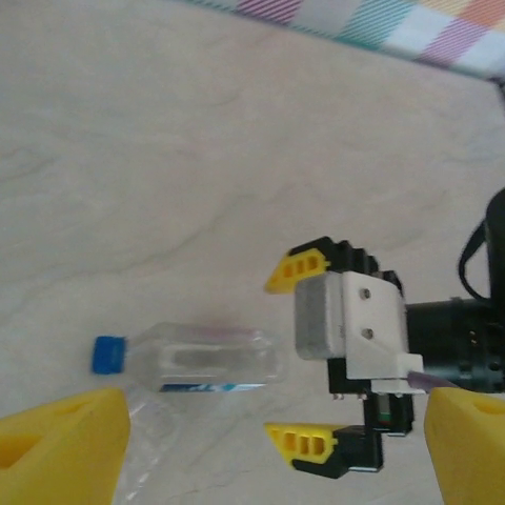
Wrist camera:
**Question:** Should I tell someone to clear more table space for the bottle near 173,357 than for the blue cap near 109,347?
**Answer:** Yes.

**Question:** After turning this image 90 degrees to the left, is the bottle near 173,357 in the top or bottom half?
**Answer:** Bottom.

**Question:** Would the gripper need to open less wide for the blue cap near 109,347 than for the bottle near 173,357?
**Answer:** Yes.

